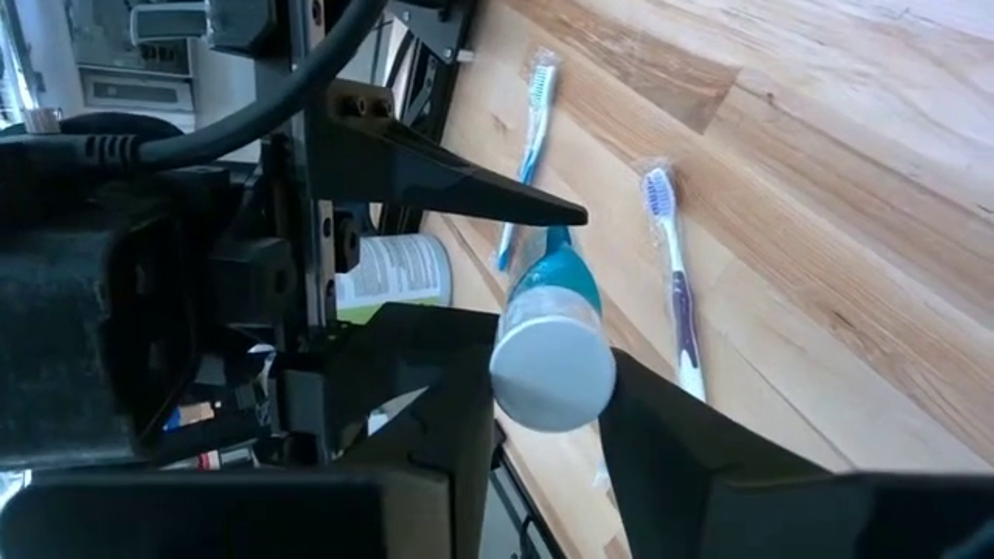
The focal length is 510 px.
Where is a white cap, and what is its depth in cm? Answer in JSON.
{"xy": [550, 359], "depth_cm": 8.9}
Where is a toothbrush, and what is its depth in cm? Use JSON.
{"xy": [657, 185], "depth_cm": 31.4}
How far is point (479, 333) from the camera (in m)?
0.167
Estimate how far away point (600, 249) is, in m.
0.378
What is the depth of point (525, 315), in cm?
9.4
